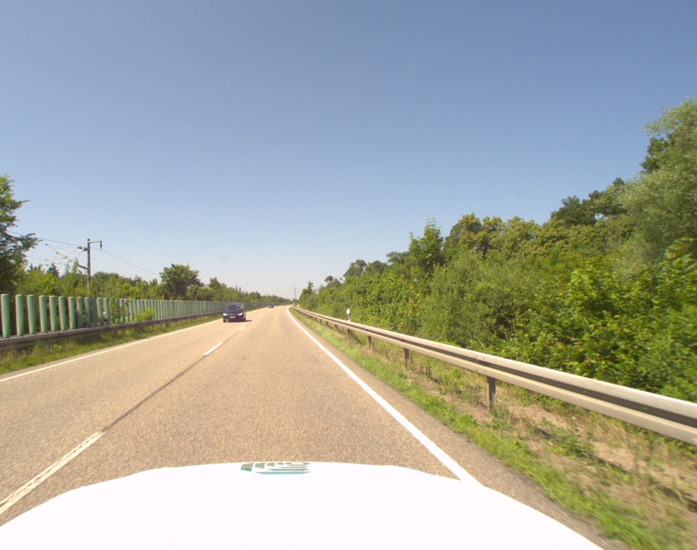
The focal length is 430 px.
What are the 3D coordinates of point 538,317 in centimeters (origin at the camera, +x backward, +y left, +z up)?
(-1262, -495, -118)

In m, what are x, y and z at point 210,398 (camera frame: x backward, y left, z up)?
(-6.55, 2.26, -1.98)

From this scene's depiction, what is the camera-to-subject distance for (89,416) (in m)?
5.22

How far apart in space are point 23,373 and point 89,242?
4029 cm

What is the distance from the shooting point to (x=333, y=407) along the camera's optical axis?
6.13 meters

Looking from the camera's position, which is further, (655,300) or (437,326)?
(437,326)

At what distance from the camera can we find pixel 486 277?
47.2 feet

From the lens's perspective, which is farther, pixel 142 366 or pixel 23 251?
pixel 23 251

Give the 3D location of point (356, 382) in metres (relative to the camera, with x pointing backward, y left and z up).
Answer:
(-8.17, -0.10, -2.02)

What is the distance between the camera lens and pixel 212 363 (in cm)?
1043

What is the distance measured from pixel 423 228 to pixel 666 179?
24.4ft

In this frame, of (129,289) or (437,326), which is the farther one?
(129,289)

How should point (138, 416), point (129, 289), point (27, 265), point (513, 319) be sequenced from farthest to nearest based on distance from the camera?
point (129, 289) → point (27, 265) → point (513, 319) → point (138, 416)

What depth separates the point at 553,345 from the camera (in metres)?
10.5

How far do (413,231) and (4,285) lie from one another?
16342 mm

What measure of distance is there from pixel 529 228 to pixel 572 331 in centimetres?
5822

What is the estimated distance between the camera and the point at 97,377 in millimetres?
8219

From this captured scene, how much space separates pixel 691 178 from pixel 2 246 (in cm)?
2372

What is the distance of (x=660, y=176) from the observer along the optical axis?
15861mm

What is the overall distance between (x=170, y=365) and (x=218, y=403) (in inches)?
181

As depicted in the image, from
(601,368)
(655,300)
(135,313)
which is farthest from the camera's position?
(135,313)

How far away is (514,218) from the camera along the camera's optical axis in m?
70.9

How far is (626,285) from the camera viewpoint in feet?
31.9
